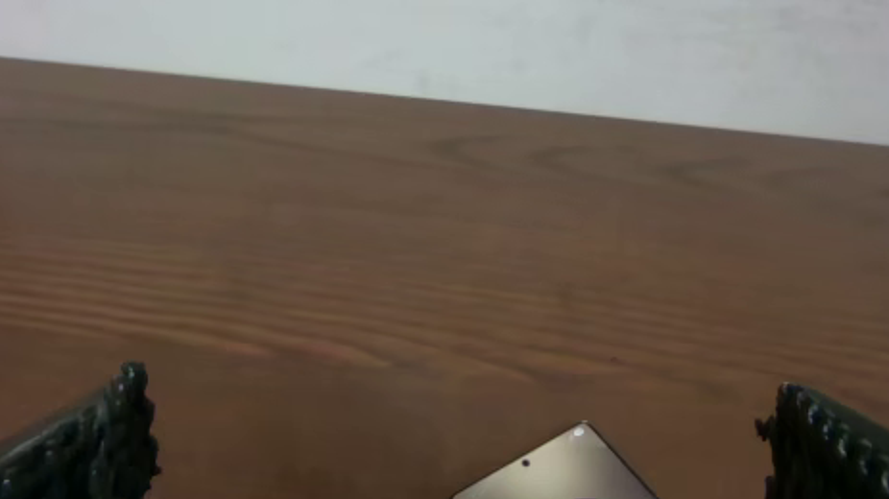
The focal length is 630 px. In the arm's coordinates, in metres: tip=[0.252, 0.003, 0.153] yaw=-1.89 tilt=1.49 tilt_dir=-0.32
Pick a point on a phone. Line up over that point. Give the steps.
Phone: at (563, 496)
Spot straight below the gripper: below the picture
Error right in the picture ≈ 0.051 m
Error up in the picture ≈ 0.092 m
Picture right, in the arm's axes = (cos(yaw), sin(yaw)) = (cos(-1.89), sin(-1.89)) = (-0.314, -0.949)
Picture up, in the arm's axes = (-sin(yaw), cos(yaw)) = (0.949, -0.314)
Move = error right * picture right + error up * picture up = 0.051 * (-0.314, -0.949) + 0.092 * (0.949, -0.314) = (0.071, -0.077) m
New position = tip + move = (0.252, 0.003) + (0.071, -0.077) = (0.323, -0.074) m
Distance to move = sqrt(0.071^2 + (-0.077)^2) = 0.105 m
Lined up before the move (within 0.02 m)? 0.105 >= 0.02, so no
